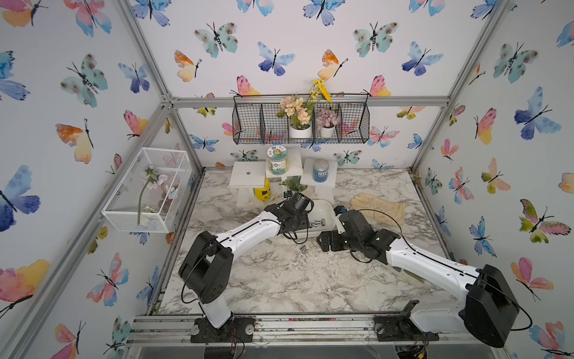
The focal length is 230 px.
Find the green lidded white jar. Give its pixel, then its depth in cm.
(277, 155), 84.1 cm
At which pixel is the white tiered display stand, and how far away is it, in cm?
(245, 177), 99.2 cm
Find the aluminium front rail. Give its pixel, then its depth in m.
(269, 331), 0.762 m
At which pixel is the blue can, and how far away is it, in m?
(320, 168), 0.906 m
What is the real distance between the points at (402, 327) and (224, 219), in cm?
78.9
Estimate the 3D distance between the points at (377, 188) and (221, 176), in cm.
82.4
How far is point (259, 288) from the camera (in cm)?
84.4
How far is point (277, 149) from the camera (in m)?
0.862
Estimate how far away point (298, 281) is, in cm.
86.1
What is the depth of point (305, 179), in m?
0.979
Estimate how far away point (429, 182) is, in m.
1.144
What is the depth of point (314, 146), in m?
1.172
